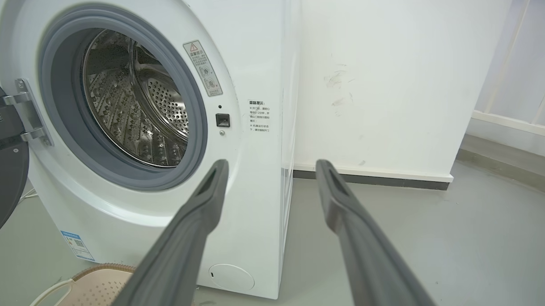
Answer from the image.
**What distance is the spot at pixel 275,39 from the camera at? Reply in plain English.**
Maybe 281 millimetres.

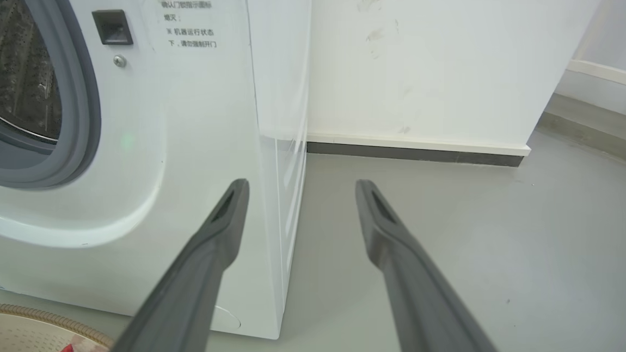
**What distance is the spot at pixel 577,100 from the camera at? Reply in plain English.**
Maybe 1188 millimetres.

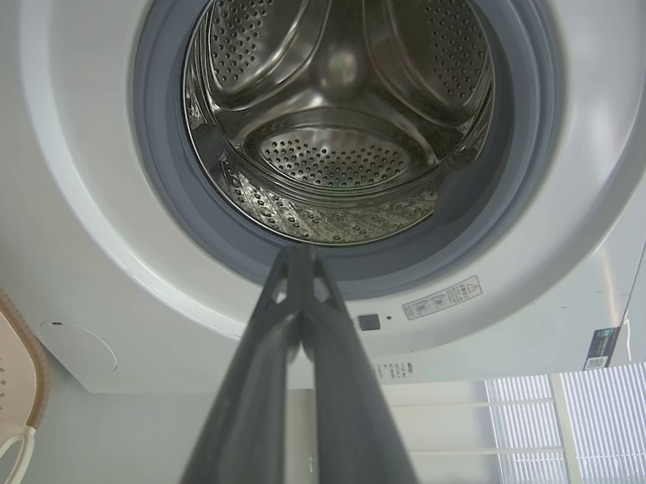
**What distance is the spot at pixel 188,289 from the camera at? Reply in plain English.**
Maybe 410 millimetres.

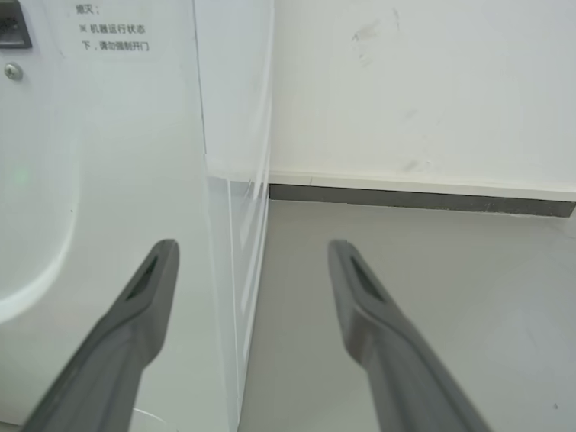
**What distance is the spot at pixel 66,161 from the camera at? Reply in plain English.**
Maybe 208 millimetres.

